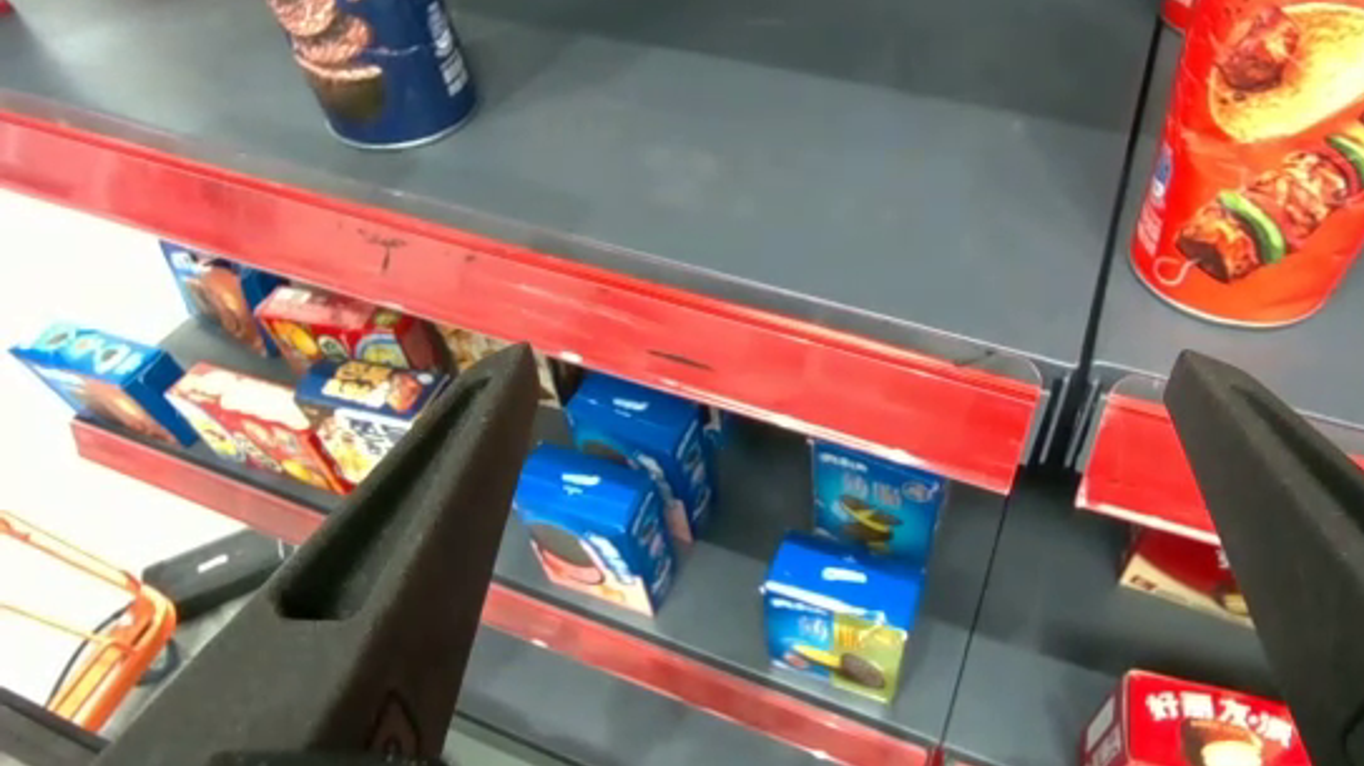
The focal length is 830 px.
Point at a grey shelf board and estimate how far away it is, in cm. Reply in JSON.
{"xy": [800, 131], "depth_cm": 36.3}
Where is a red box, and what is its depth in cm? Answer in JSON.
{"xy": [1191, 754], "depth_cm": 47.2}
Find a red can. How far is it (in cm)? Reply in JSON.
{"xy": [1342, 38], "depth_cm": 20.5}
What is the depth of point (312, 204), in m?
0.342
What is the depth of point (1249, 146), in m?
0.235
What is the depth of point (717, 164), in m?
0.352
